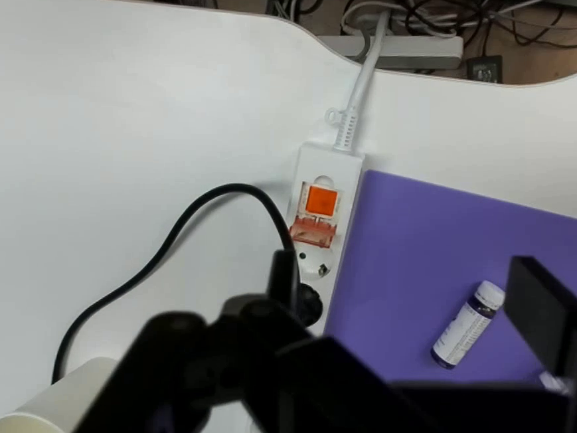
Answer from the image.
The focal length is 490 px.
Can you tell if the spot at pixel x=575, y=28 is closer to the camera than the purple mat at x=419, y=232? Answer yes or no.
no
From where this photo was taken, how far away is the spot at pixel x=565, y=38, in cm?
approx. 99.7 cm
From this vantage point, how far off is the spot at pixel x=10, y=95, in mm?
approx. 441 mm
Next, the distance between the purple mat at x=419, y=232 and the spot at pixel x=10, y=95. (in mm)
approx. 372 mm
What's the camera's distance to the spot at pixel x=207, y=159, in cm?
approx. 41.9 cm
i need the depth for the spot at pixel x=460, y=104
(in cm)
approx. 36.9 cm
